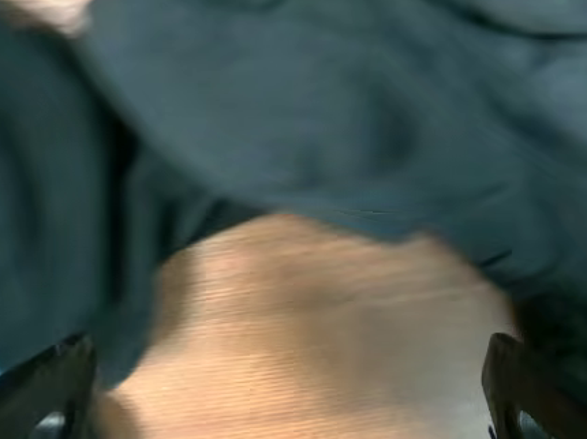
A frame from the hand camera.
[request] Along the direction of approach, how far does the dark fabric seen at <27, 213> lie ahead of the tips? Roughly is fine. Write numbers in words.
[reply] six centimetres
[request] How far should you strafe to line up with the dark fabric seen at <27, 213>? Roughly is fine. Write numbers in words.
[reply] nine centimetres left
